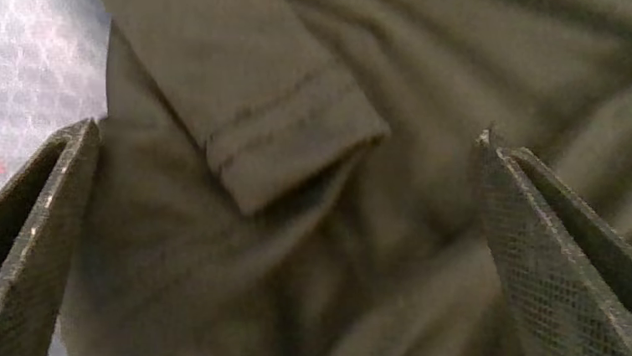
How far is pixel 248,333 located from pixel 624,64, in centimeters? It's about 13.6 centimeters.
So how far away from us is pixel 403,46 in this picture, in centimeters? Depth: 16.7 centimeters.
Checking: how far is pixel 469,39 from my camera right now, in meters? 0.171 meters.
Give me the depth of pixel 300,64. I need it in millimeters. It's 123 millimeters away.
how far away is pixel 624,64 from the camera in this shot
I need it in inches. It's 6.8 inches away.
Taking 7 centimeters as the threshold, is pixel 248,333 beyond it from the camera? Yes.
